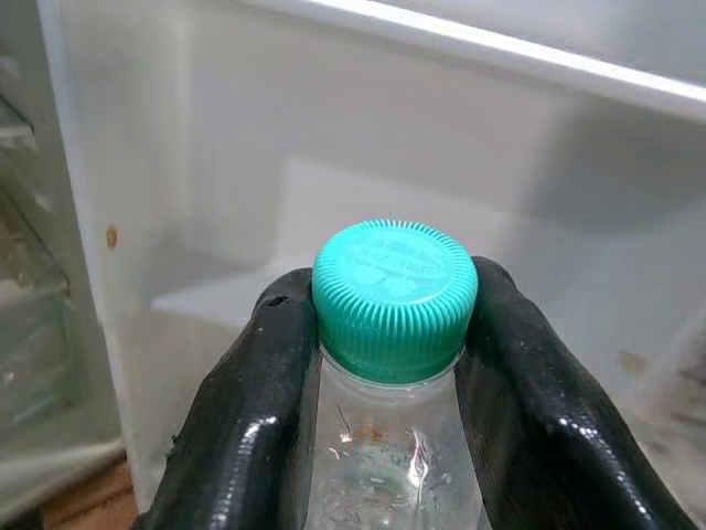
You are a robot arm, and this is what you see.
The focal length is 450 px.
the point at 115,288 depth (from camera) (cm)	29.6
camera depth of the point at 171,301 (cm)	31.0
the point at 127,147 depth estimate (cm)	27.2
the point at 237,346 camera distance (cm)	7.1
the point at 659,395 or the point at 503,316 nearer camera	point at 503,316
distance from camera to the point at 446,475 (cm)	10.3
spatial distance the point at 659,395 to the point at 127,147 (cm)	33.5
